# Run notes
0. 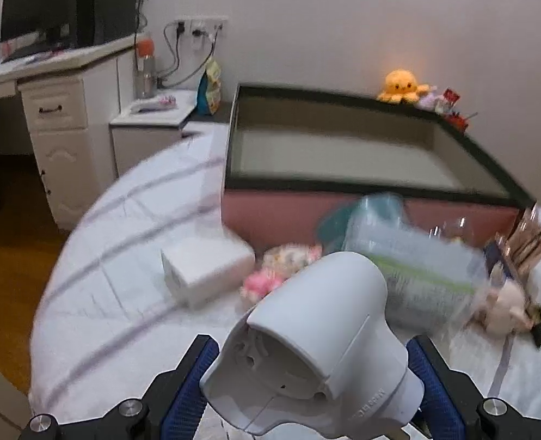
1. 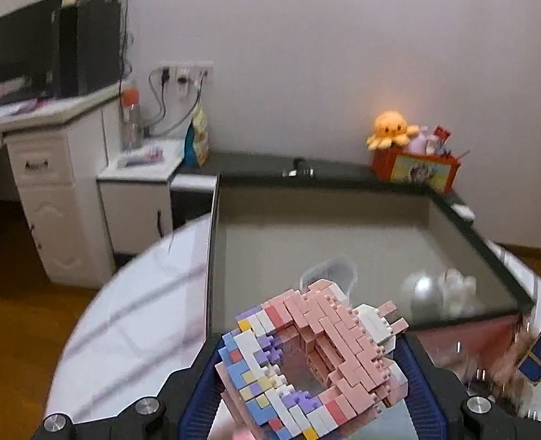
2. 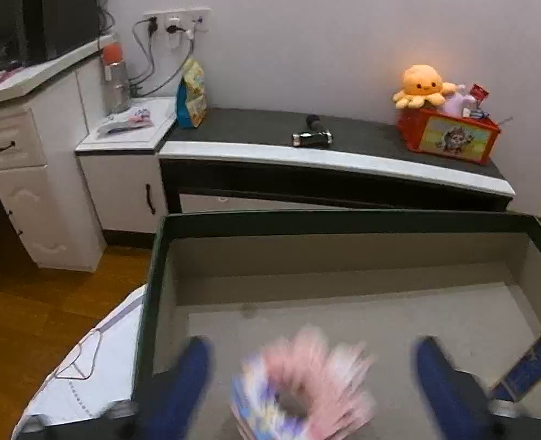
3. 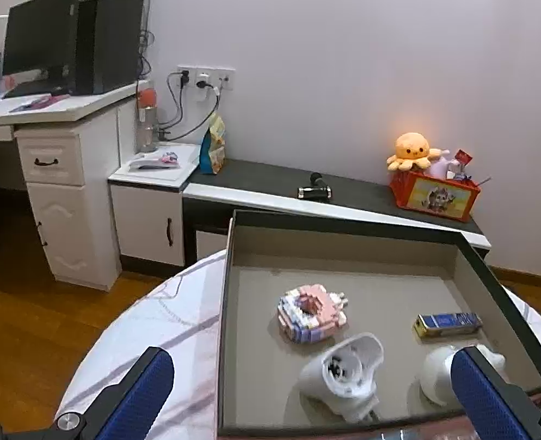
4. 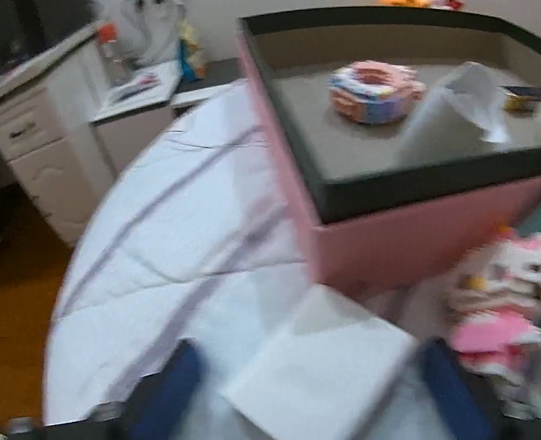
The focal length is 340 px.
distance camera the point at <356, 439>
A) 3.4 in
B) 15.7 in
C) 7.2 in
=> A)
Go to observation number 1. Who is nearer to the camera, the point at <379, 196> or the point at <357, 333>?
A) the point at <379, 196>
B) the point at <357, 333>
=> B)
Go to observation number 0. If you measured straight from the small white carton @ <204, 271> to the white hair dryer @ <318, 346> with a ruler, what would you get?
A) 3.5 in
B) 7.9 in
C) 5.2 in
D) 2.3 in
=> C)
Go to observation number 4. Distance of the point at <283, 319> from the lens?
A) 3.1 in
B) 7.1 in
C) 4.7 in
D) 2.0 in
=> C)
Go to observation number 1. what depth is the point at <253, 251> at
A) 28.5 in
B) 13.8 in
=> B)
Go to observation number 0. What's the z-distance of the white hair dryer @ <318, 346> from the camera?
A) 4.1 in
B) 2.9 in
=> B)
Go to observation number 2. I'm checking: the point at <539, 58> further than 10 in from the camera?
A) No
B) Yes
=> B)
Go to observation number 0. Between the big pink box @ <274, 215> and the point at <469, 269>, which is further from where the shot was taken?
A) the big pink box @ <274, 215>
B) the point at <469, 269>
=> A)
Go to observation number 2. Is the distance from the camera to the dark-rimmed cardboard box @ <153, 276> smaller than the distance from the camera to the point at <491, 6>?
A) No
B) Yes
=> B)
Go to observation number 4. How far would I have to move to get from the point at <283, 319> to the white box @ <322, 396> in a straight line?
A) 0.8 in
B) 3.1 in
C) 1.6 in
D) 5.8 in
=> C)
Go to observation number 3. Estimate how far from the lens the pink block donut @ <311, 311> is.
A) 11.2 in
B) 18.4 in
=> A)
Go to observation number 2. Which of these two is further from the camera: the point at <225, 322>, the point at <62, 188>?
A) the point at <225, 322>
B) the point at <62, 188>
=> B)
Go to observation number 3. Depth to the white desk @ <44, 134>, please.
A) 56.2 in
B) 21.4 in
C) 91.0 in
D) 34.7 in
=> D)
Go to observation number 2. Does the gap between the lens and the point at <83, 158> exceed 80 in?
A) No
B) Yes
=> A)
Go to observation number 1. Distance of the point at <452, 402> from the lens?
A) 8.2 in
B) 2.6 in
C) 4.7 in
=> B)
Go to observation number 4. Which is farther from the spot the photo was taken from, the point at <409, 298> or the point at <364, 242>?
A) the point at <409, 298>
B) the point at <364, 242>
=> A)
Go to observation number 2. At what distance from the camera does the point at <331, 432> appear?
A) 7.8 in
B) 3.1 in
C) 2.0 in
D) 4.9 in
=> D)
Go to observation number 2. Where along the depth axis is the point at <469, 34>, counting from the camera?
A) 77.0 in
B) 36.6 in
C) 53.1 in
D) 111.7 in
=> B)
